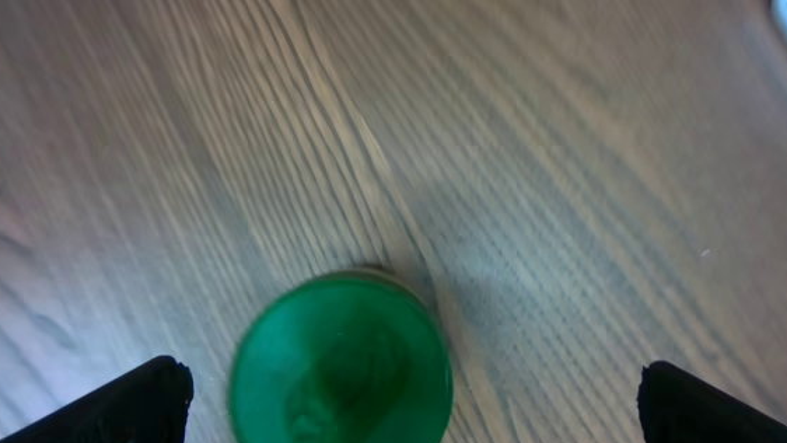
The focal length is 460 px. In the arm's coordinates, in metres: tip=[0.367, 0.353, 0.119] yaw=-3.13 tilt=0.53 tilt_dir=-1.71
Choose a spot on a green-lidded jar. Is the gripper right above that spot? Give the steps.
Green-lidded jar: pixel (340, 386)
Spot straight below the gripper: (411, 349)
Error right in the picture ~ -0.020 m
Error up in the picture ~ -0.011 m
Picture right, in the arm's axes = (cos(yaw), sin(yaw)) = (cos(-3.13), sin(-3.13)) = (-1.000, -0.012)
Picture up, in the arm's axes = (-sin(yaw), cos(yaw)) = (0.012, -1.000)
Move = error right * picture right + error up * picture up = -0.020 * (-1.000, -0.012) + (-0.011) * (0.012, -1.000) = (0.020, 0.011) m
Goal = tip + move = (0.367, 0.353) + (0.020, 0.011) = (0.387, 0.364) m
Length of the move = sqrt(0.020**2 + 0.011**2) = 0.023 m
Lined up (within 0.02 m)? 0.023 >= 0.02, so no
